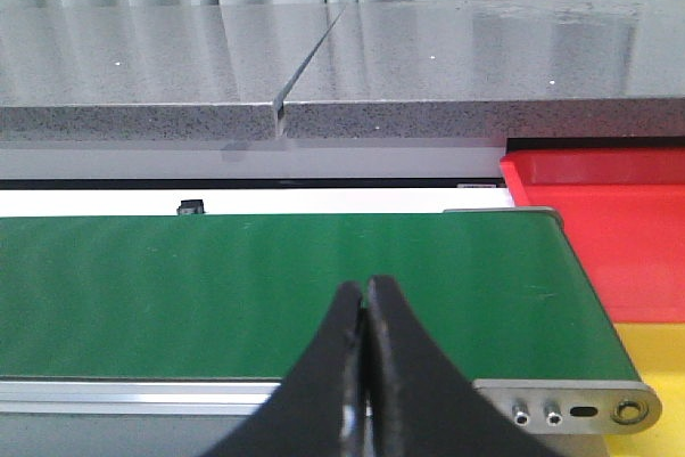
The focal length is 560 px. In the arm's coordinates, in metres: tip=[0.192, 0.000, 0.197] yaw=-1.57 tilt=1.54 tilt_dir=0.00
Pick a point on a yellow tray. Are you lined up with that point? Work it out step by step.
Yellow tray: pixel (681, 359)
Where the gripper would land, going straight down: below the picture
Gap right in the picture: about 0.179 m
Gap up in the picture: about 0.172 m
Picture right, in the arm's axes = (cos(yaw), sin(yaw)) = (cos(-1.57), sin(-1.57)) = (0.001, -1.000)
Picture up, in the arm's axes = (-sin(yaw), cos(yaw)) = (1.000, 0.001)
Move = gap right * picture right + gap up * picture up = 0.179 * (0.001, -1.000) + 0.172 * (1.000, 0.001) = (0.172, -0.179) m
New position = tip + move = (0.192, 0.000) + (0.172, -0.179) = (0.364, -0.179) m
Distance to move = sqrt(0.172^2 + (-0.179)^2) = 0.248 m
Lined up (within 0.02 m)? 0.248 >= 0.02, so no
